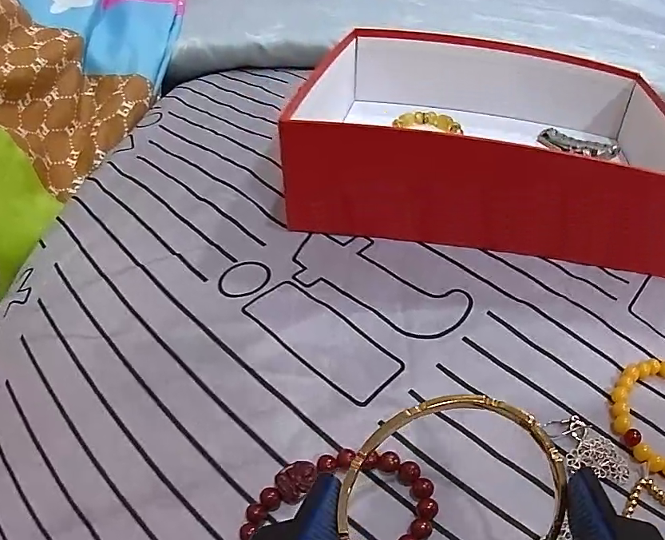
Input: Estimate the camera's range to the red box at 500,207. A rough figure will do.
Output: approximately 23 cm
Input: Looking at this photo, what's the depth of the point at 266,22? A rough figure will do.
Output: approximately 47 cm
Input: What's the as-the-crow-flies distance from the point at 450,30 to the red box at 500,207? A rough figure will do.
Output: approximately 30 cm
